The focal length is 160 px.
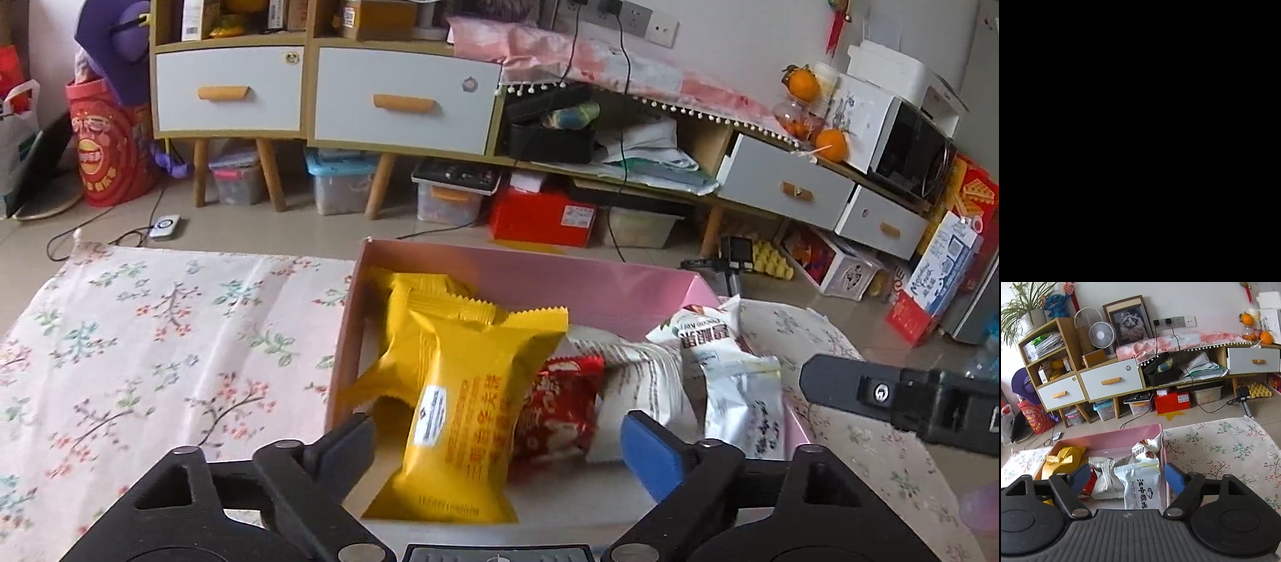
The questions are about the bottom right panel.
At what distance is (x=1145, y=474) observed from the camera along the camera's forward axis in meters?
0.20

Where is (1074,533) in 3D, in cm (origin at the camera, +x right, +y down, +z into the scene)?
(-2.1, 3.7, 4.0)

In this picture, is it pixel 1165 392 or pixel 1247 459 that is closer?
pixel 1247 459

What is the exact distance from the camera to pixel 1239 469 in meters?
0.23

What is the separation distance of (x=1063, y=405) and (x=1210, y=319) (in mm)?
1253

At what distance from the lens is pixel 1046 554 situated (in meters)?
0.03

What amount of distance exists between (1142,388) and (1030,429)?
1219 mm

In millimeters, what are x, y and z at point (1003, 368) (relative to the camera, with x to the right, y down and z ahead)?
(-1401, -585, 1126)

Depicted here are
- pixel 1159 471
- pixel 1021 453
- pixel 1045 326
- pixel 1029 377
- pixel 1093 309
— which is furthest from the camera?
pixel 1029 377

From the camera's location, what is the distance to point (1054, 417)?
1155 millimetres

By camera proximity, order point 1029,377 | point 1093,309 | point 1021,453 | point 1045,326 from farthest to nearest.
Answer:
point 1029,377 → point 1093,309 → point 1045,326 → point 1021,453

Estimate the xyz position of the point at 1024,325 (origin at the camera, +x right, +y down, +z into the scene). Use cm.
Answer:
(-79.7, -70.5, 75.6)

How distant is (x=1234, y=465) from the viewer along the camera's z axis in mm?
238

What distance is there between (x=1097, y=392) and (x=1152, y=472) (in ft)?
2.88

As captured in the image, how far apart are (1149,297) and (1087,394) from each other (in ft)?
2.69

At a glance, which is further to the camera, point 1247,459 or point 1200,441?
point 1200,441

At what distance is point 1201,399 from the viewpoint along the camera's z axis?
1000 mm

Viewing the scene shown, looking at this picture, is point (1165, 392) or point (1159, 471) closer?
point (1159, 471)

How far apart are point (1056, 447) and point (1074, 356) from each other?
77.1 cm

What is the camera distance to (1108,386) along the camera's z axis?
96.9 cm

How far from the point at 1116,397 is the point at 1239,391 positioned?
0.78 metres

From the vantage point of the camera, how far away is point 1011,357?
1.07 metres

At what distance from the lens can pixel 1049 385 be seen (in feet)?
3.17
